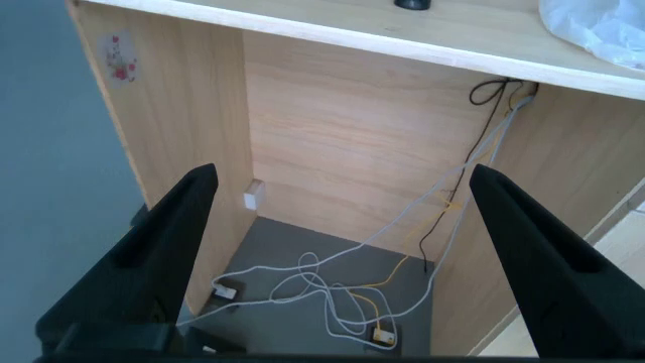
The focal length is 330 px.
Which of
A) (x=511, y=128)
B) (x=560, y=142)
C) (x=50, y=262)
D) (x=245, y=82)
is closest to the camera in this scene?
(x=560, y=142)

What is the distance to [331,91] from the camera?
91.5 centimetres

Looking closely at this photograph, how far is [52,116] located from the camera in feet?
5.56

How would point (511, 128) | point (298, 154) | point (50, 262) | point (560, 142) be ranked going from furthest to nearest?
point (50, 262) → point (298, 154) → point (511, 128) → point (560, 142)

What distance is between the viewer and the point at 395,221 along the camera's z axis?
115.8cm

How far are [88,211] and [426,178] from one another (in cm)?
138.1

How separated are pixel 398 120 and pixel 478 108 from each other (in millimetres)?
201

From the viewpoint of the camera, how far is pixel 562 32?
15.27 inches

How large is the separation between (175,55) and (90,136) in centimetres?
132.9

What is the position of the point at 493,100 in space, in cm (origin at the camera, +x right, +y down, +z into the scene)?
(42.8, -21.1, 82.1)

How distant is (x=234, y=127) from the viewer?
37.63 inches

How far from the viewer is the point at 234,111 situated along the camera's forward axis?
3.051 ft

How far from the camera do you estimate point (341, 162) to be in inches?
41.84

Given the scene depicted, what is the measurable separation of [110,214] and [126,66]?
1073mm

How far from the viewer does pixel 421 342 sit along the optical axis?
1.04 metres

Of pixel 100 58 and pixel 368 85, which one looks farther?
pixel 368 85

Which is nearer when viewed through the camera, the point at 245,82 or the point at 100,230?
the point at 245,82

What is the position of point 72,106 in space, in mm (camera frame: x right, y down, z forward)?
(-1320, -421, 1767)

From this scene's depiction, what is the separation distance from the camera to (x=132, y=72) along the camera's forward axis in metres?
0.57

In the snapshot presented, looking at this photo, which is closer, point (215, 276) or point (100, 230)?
point (215, 276)

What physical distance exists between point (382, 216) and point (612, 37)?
0.86 m

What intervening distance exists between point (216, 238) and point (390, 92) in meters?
0.68

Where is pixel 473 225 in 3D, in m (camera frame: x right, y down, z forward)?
(0.424, 0.110, 0.922)
